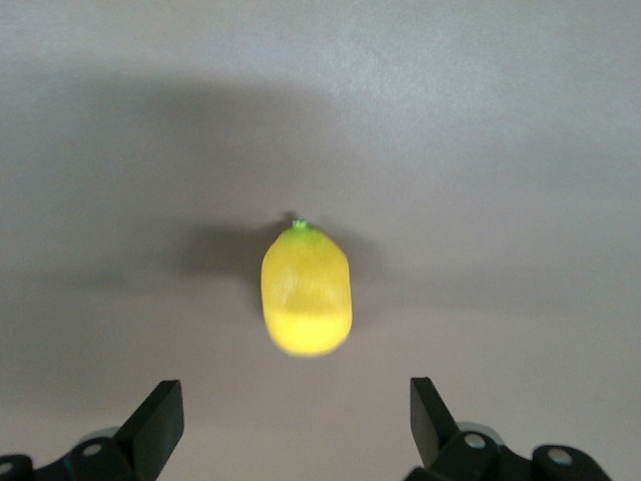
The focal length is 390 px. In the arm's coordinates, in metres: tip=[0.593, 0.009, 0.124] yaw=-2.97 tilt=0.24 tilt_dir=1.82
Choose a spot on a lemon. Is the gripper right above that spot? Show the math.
Lemon: pixel (305, 291)
Going straight down, the gripper lands at: (300, 306)
Error right in the picture ~ 0.004 m
Error up in the picture ~ 0.009 m
Picture right, in the arm's axes = (cos(yaw), sin(yaw)) = (cos(-2.97), sin(-2.97)) = (-0.985, -0.171)
Picture up, in the arm's axes = (-sin(yaw), cos(yaw)) = (0.171, -0.985)
Move = error right * picture right + error up * picture up = 0.004 * (-0.985, -0.171) + 0.009 * (0.171, -0.985) = (-0.002, -0.010) m
Goal = tip + move = (0.593, 0.009) + (-0.002, -0.010) = (0.591, -0.001) m
Length of the move = sqrt((-0.002)**2 + (-0.010)**2) = 0.010 m
Lined up (within 0.02 m)? 0.010 < 0.02, so yes
